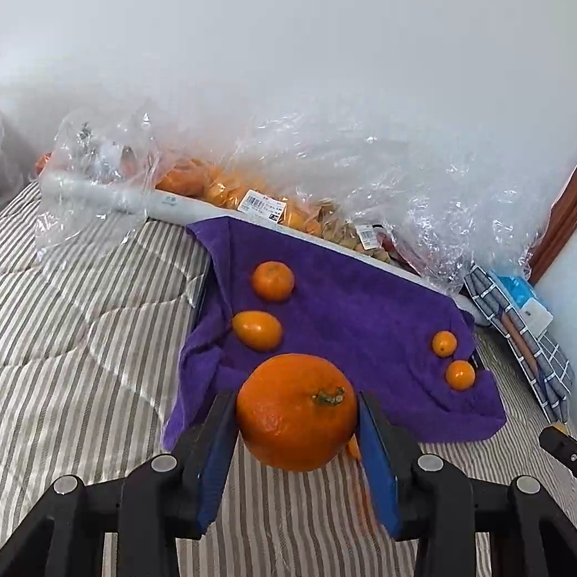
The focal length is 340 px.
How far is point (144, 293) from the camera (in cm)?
28.5
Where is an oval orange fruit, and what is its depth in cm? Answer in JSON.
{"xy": [296, 403], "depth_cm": 9.9}
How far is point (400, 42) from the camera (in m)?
0.370
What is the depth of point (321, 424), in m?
0.097
